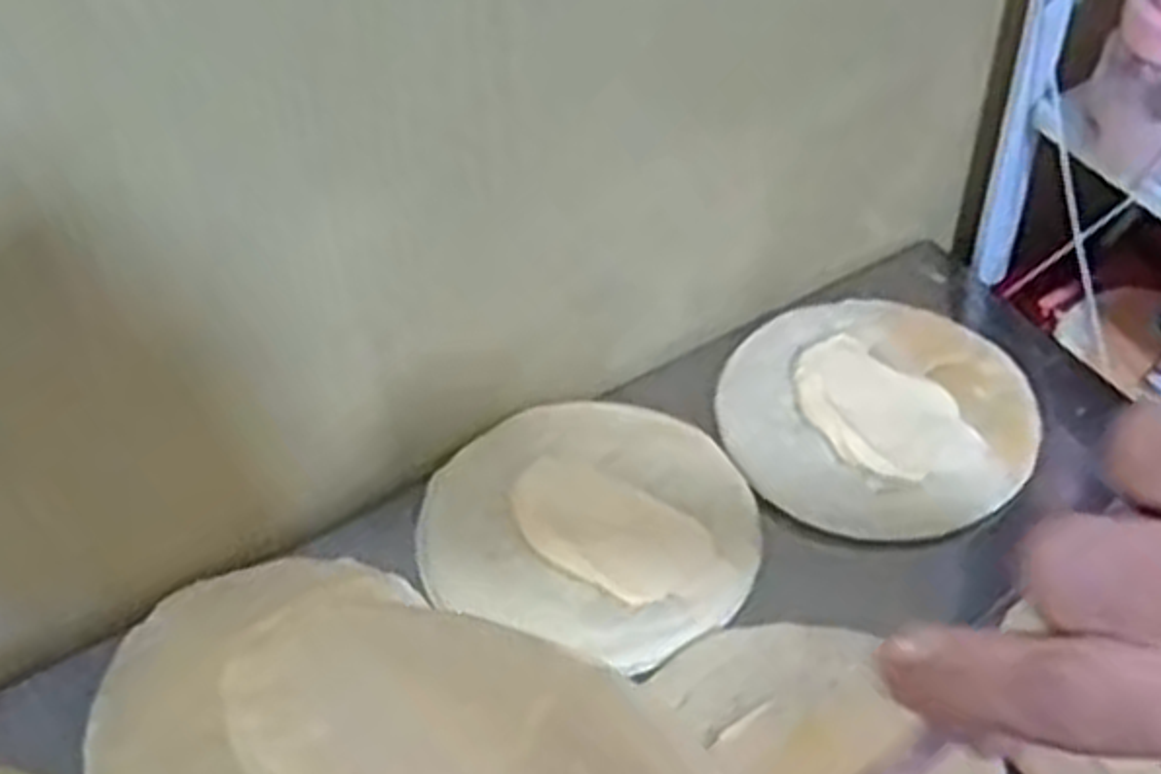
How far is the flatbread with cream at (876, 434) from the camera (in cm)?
92.1
